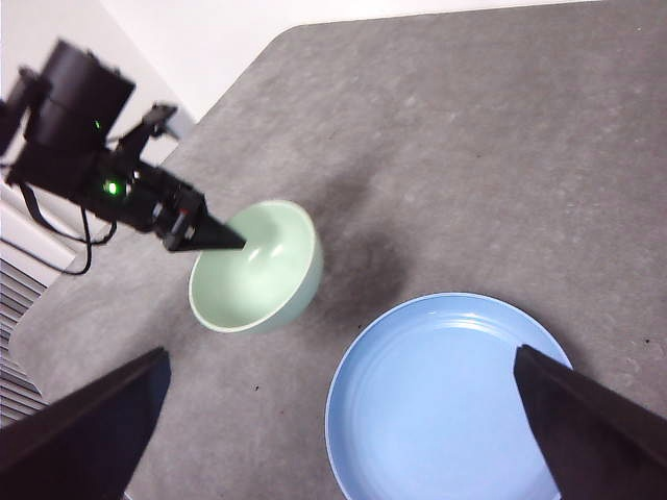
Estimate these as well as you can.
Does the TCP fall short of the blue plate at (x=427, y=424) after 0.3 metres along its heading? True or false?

false

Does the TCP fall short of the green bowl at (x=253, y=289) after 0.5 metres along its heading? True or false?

false

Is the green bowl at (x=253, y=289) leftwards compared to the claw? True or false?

true

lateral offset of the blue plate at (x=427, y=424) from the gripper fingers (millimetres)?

right 69 millimetres

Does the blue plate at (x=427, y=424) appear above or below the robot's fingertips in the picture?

below

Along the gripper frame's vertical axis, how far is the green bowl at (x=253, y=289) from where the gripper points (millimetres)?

down 137 millimetres

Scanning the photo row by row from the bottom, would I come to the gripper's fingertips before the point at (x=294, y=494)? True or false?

false

